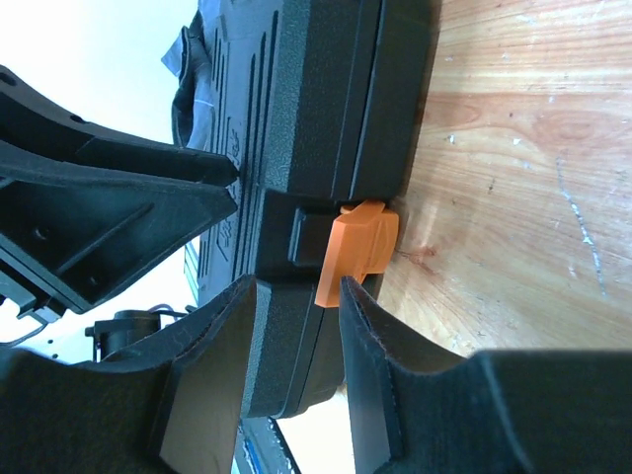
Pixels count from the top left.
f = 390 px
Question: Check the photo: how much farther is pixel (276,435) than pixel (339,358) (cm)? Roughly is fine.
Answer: It's 12 cm deeper.

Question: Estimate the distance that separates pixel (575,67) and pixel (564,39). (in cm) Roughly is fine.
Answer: Estimated: 1 cm.

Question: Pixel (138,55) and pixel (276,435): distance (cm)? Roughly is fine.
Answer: I'd say 63 cm.

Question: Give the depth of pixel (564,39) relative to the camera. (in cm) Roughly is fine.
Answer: Maybe 12 cm.

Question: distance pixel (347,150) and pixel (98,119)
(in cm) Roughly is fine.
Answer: Straight line: 64 cm.

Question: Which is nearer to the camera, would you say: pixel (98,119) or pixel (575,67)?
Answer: The closer one is pixel (575,67).

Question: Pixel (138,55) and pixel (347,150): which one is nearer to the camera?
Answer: Pixel (347,150) is nearer.

